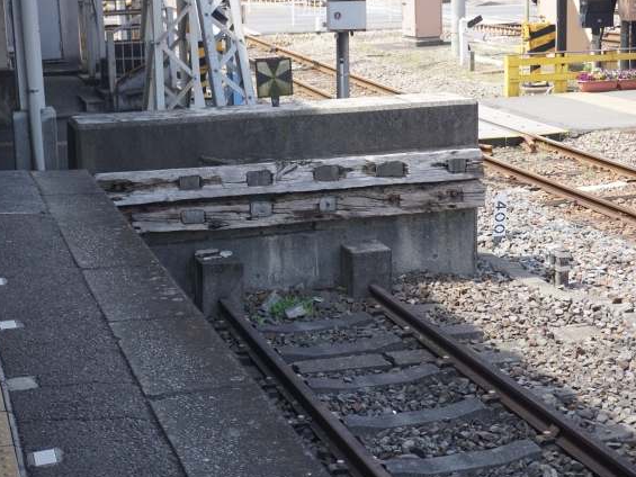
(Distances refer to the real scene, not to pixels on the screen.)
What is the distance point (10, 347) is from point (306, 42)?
1022 inches

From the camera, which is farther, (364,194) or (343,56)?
(343,56)

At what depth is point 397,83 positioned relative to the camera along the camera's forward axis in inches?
839

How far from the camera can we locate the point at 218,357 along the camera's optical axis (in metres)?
4.69

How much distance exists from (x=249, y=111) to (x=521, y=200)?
4.31 meters

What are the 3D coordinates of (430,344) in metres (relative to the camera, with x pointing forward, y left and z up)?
(7.34, -0.80, -0.75)

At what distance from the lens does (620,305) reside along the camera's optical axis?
8247 mm

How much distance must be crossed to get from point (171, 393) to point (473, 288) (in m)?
4.95

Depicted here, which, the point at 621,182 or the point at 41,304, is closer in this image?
the point at 41,304

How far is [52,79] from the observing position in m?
19.3

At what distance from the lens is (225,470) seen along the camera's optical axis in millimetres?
3736

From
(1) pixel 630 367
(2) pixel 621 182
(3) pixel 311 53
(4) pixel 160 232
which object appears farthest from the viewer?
(3) pixel 311 53

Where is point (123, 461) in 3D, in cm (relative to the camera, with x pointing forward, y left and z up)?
(379, 71, -81)

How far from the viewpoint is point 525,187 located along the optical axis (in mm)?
12569

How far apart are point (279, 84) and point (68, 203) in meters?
2.38

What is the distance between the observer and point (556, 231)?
34.8 feet

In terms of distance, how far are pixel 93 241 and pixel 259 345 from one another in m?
1.42

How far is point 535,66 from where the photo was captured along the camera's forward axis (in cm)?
2184

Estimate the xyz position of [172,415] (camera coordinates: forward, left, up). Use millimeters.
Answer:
(4138, 577, -705)

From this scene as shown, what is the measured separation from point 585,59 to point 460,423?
561 inches

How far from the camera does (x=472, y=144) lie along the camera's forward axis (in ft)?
30.9

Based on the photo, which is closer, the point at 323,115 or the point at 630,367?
the point at 630,367

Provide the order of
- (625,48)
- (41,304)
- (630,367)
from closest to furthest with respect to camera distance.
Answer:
1. (41,304)
2. (630,367)
3. (625,48)
